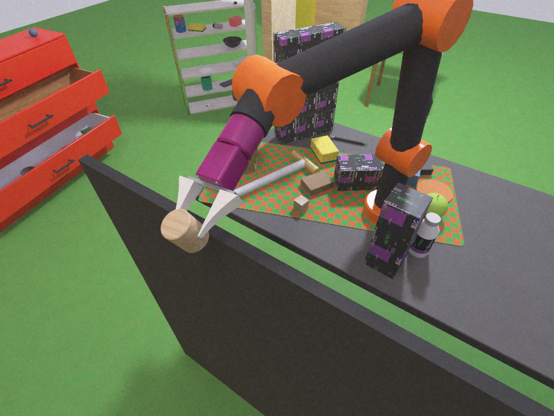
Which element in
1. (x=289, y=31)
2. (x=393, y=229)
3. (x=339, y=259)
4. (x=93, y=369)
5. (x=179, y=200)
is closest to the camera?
(x=179, y=200)

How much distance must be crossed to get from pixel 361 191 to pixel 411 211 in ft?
1.092

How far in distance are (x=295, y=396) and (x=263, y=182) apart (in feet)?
1.780

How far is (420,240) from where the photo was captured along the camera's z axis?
753 millimetres

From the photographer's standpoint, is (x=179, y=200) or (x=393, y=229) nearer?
(x=179, y=200)

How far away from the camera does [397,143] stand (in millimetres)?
703

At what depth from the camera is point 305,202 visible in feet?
2.877

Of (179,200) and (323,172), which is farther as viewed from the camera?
(323,172)

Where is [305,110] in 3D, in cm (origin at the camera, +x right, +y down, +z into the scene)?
(8.7, -30.3, 104.4)

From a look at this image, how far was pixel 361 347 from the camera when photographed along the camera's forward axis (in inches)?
17.59

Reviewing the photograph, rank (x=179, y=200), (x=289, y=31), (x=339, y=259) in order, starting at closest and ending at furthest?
(x=179, y=200)
(x=339, y=259)
(x=289, y=31)

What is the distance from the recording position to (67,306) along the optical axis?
1.472 metres

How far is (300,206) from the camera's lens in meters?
0.879

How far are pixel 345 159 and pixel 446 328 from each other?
47.7cm

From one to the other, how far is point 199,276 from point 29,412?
1085 mm

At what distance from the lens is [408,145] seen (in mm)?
694

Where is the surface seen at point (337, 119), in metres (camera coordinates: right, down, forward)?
(0.449, -0.654, 2.486)

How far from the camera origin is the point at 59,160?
1.784 m

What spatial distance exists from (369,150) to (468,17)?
57.9 centimetres

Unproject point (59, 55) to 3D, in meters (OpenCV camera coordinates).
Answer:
(-1.137, -0.797, 1.751)

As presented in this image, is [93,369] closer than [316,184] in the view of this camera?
No

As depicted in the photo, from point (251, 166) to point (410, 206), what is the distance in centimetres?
49.7

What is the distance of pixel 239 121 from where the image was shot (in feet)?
1.559
